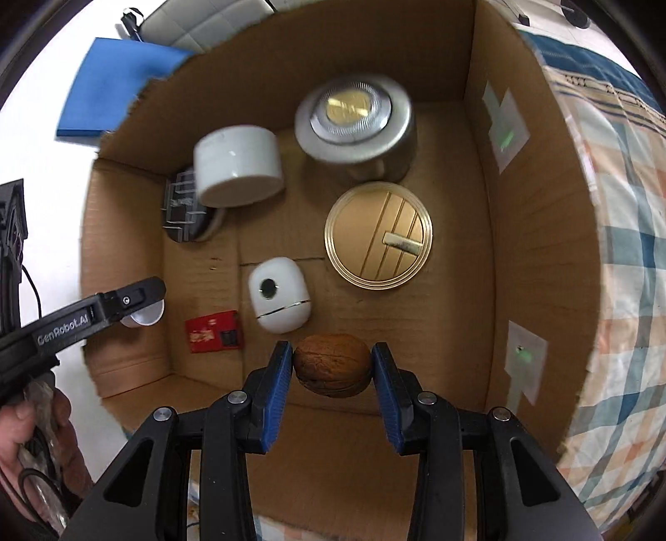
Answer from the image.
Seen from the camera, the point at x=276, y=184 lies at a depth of 15.9 centimetres.
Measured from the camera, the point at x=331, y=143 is 11.6 centimetres away.
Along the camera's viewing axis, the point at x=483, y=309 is 14.4 centimetres out.
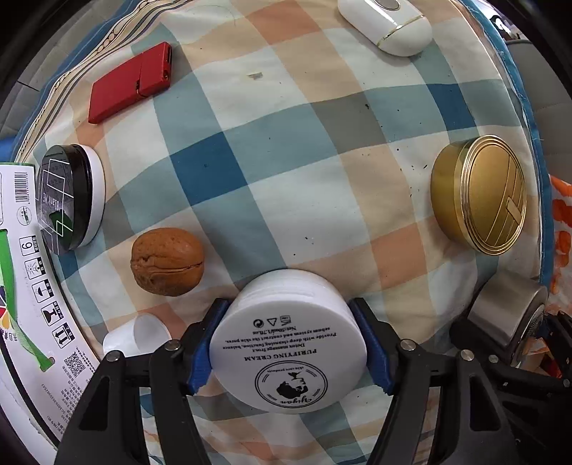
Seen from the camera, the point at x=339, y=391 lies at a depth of 10.2 centimetres.
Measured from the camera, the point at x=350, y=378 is 10.0 centimetres away.
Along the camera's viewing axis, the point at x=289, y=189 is 11.3 centimetres out.
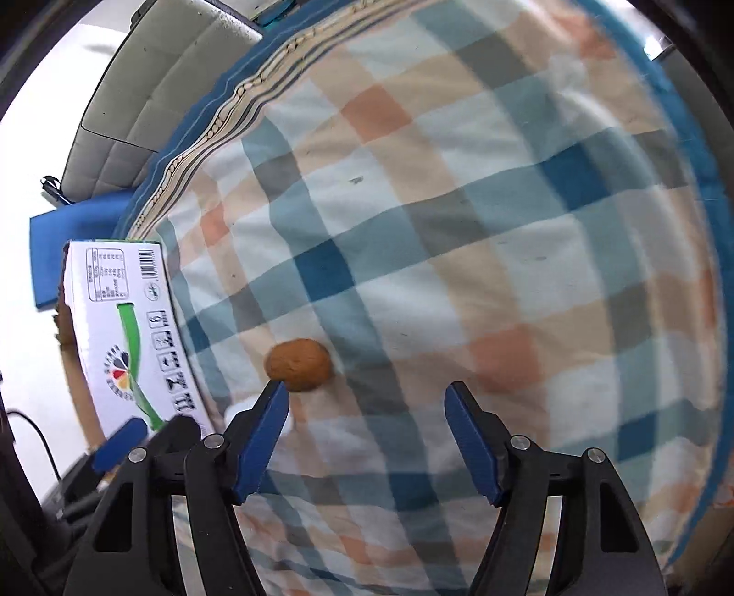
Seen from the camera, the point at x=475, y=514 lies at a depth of 13.9 centimetres.
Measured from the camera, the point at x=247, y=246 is 17.8 centimetres away.
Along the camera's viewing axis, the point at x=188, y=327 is 21.4 centimetres out.
